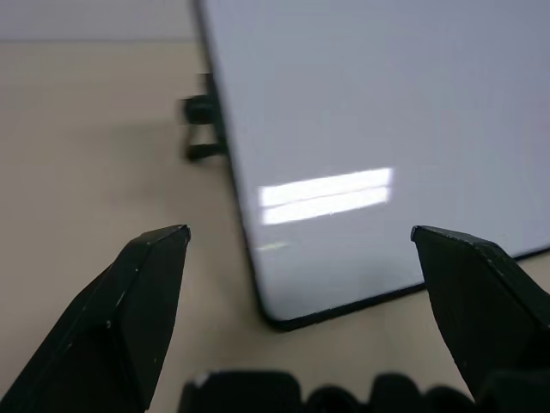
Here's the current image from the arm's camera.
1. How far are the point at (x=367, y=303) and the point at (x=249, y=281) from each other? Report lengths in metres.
Somewhere around 0.05 metres.
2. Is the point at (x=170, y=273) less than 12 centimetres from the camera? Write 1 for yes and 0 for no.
1
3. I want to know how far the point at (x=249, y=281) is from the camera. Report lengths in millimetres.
I'd estimate 158 millimetres.
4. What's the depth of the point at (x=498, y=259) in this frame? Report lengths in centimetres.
It's about 7 centimetres away.
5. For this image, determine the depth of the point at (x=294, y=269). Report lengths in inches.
Depth: 6 inches.
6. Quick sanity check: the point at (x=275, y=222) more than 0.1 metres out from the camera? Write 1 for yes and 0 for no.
1
